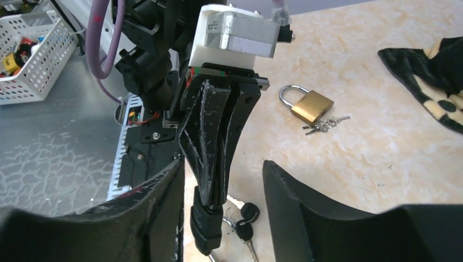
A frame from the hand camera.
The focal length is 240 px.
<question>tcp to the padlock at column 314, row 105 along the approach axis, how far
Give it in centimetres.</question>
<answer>24.4</answer>
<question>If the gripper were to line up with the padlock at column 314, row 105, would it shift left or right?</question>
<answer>right</answer>
